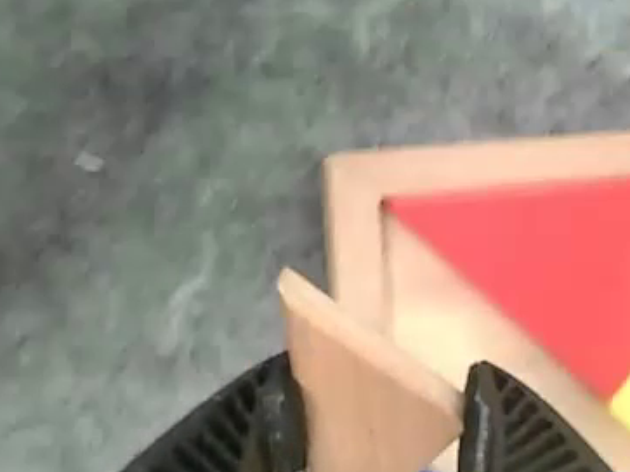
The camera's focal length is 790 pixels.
- Could you tell me how far apart the red triangle at (568, 254) and pixel (196, 262) really are? (Unit: cm) Leave out the unit.
= 8.2
- What's the camera's distance to pixel (502, 217)? (Unit: cm) Leave out the unit.
= 17.0
- How far back from the lens is pixel (162, 205)? (Unit: cm) Leave out the unit.
= 17.0
- Any idea how far pixel (143, 445) is from pixel (502, 217)? (Unit: cm) Leave out the unit.
= 9.3
- Say the depth of the red triangle at (568, 254). (Unit: cm) Leave out the unit.
= 17.3
- How far do you reckon pixel (162, 205) is from pixel (540, 285)? (Unit: cm) Leave out the unit.
= 8.5
- What's the 3D distance pixel (606, 163) to pixel (495, 214)? (Unit: cm) Leave out the unit.
= 2.8
